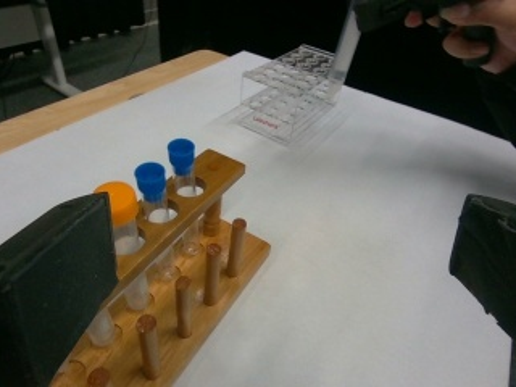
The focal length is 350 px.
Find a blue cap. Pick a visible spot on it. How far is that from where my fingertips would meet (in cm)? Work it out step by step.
Where the fingertips would meet: at (279, 217), depth ≈ 11.4 cm
Blue cap: at (183, 147), depth ≈ 21.1 cm
Forward = object depth − fingertip depth = 21.1 − 11.4 = 9.7 cm
Right of the fingertips ≈ -5.0 cm
Down from the fingertips ≈ -3.5 cm
Straight-line distance = √(forward² + right² + down²) = √(9.7² + (-5.0)² + (-3.5)²) = 11.5 cm
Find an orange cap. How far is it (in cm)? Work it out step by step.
Pixel: (120, 191)
Edges: (109, 183), (132, 220)
Size in the image = √((132 − 109)² + (220 − 183)²) = 44 px
Physical size ≈ 2.1 cm
Depth = focal length × physical size / size in the image = 350 × 2.1 / 44 = 16.7 cm
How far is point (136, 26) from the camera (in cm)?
246.6
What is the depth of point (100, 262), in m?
0.080
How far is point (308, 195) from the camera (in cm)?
37.8
